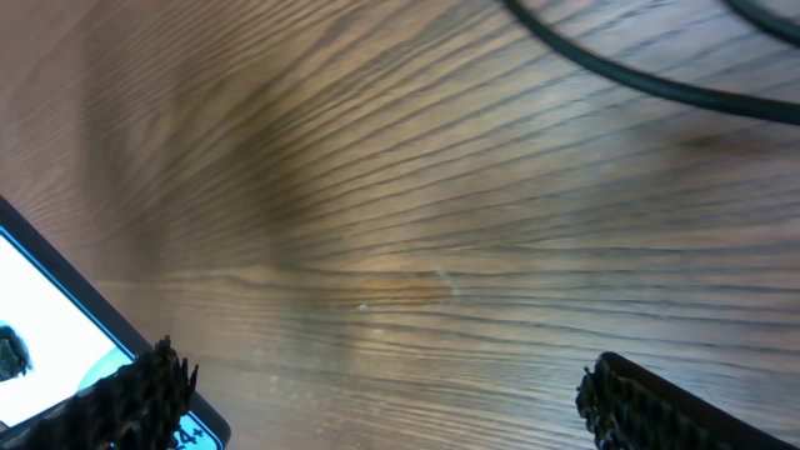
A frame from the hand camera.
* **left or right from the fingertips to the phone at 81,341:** Left
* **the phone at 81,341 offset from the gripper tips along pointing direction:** 3.1 cm
